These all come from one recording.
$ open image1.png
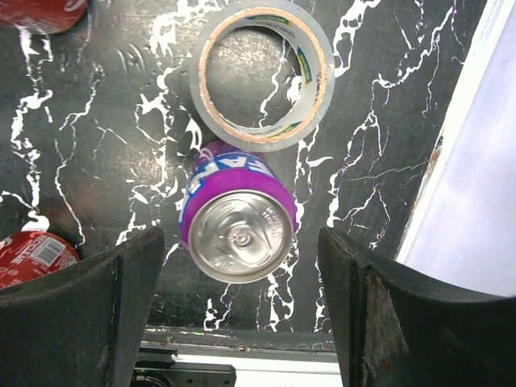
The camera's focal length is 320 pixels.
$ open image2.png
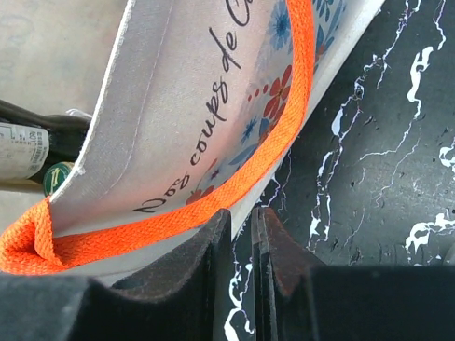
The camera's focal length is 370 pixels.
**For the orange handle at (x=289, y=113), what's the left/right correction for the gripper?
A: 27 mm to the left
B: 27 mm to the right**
B: 27 mm to the right

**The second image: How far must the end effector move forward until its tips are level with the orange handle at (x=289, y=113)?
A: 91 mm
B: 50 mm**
A: 91 mm

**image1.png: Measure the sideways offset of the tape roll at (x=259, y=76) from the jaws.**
12 mm to the right.

